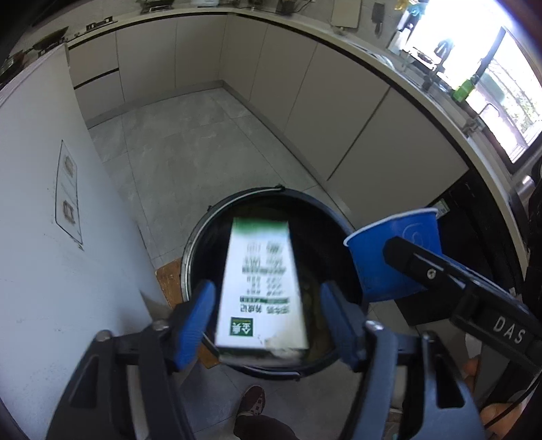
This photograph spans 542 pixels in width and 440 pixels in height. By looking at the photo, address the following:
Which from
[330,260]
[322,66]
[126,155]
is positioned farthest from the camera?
[126,155]

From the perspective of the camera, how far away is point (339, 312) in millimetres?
82

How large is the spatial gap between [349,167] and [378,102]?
1.236ft

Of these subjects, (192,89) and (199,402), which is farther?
(192,89)

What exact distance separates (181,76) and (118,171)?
94.1 centimetres

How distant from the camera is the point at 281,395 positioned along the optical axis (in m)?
0.648

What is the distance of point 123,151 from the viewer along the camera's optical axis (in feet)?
3.373

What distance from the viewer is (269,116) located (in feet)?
4.257

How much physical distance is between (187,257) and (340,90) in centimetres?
94.9

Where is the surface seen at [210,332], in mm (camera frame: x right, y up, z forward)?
(-61, -115, 184)

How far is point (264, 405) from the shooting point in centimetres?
58.2

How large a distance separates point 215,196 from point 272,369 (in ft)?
3.112

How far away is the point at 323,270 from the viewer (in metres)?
0.341

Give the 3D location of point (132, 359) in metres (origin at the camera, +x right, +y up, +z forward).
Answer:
(-0.054, -0.054, 0.054)

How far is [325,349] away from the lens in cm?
22.2

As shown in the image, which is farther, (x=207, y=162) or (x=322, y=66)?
(x=207, y=162)

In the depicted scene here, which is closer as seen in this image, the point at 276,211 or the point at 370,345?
the point at 370,345

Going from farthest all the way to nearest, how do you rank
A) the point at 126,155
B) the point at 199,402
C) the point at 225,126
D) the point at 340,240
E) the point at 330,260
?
the point at 225,126 → the point at 126,155 → the point at 199,402 → the point at 330,260 → the point at 340,240

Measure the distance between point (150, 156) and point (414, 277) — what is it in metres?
1.324

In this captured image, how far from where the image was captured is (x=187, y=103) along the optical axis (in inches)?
54.28

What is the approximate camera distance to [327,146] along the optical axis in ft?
3.356

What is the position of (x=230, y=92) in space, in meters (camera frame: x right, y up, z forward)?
(-0.335, 1.104, 1.519)

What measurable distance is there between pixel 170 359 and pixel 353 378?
109.4cm
